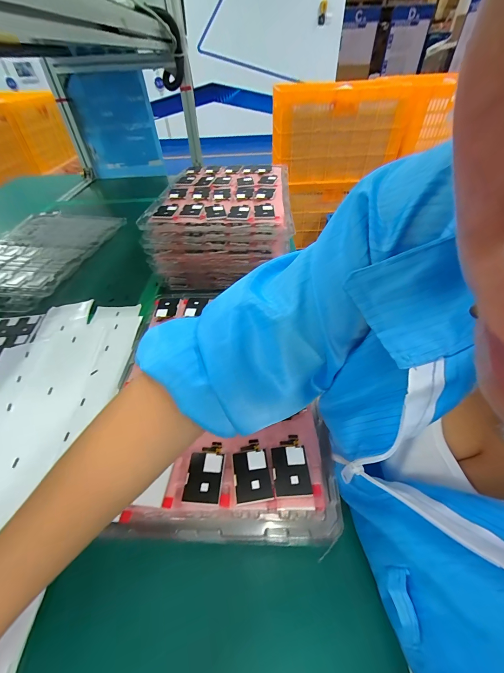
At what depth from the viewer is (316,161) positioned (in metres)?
1.300

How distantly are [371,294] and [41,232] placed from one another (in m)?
0.779

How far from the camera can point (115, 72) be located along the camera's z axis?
0.858m

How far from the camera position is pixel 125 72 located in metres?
0.851

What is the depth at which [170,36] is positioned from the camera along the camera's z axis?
2.387 feet

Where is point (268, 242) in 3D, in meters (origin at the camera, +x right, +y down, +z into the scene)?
(0.027, -0.159, 0.474)

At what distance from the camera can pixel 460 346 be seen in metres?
0.144

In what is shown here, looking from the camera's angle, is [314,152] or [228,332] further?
[314,152]

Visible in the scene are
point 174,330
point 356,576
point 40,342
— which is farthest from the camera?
point 40,342

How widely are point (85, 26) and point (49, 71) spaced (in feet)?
2.166

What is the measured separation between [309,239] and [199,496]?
1629mm

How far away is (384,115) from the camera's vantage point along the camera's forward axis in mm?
1219

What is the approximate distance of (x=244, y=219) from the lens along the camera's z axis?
0.464 m

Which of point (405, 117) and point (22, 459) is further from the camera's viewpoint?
point (405, 117)

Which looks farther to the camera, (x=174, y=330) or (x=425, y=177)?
(x=174, y=330)

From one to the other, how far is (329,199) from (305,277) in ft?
5.006

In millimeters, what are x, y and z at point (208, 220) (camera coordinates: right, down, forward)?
(-71, -192, 467)

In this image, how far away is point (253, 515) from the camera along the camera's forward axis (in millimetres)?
261

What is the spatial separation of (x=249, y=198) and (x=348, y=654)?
605mm

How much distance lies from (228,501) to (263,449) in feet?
0.189

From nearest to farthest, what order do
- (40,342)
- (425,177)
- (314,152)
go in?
1. (425,177)
2. (40,342)
3. (314,152)

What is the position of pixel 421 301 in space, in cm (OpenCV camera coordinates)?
(9.9, -2.0, 16.4)

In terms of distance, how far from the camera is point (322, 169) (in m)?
1.337
